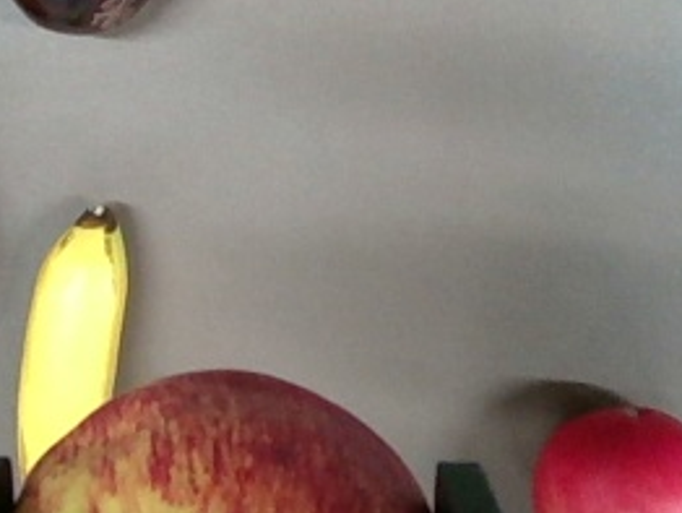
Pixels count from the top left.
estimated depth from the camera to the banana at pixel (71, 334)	15.1in.
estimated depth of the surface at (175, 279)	16.4in.
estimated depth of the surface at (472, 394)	17.3in.
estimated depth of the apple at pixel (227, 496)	5.1in.
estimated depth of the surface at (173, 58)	15.5in.
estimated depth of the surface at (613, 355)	17.3in.
